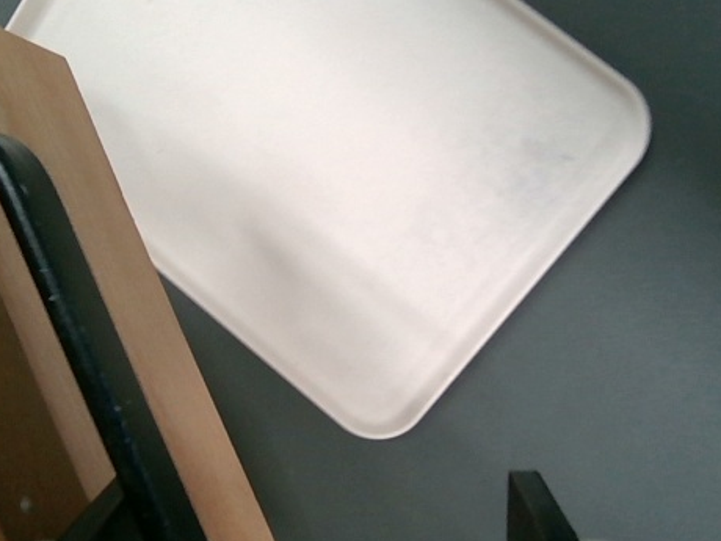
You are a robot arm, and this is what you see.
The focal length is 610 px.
1. which of the spot at (580, 419) and the spot at (63, 256) does the camera see from farther away
Of the two, the spot at (580, 419) and the spot at (63, 256), the farther is the spot at (580, 419).
2. hey which is further back, the spot at (403, 527) or the spot at (33, 167)
Of the spot at (403, 527) and the spot at (33, 167), the one sitting further away is the spot at (403, 527).
3. What's the range from the camera to the spot at (604, 347)? (Unit: centimetres)
Looking through the camera, the spot at (604, 347) is about 37.0 centimetres away.
4. Find the depth of the spot at (210, 87). (Unit: centimetres)
The camera sees the spot at (210, 87) at a depth of 40.0 centimetres.
5. What's the straight distance from the spot at (33, 167) over to the spot at (403, 527)? (Unit: centimetres)
The Euclidean distance from the spot at (33, 167) to the spot at (403, 527) measures 34.5 centimetres.
6. Camera-to-spot at (239, 245) range? (Unit: centimetres)
The spot at (239, 245) appears at a camera distance of 40.5 centimetres.
